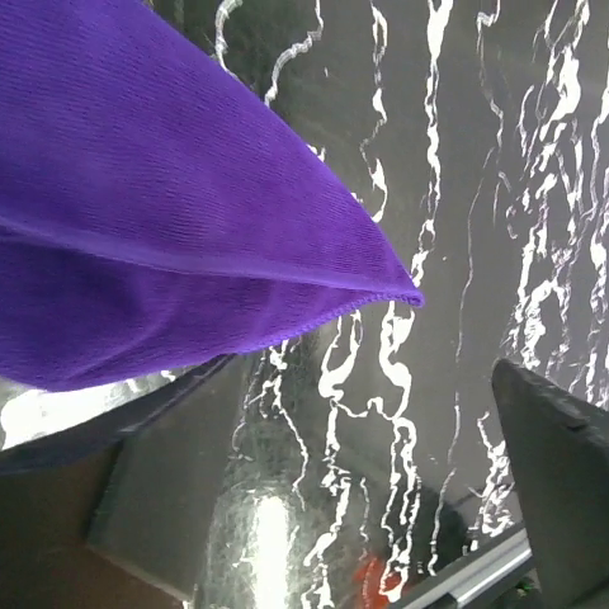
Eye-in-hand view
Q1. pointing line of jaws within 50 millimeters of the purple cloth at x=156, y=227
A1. No.

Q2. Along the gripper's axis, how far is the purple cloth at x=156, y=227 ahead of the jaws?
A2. 0.028 meters.

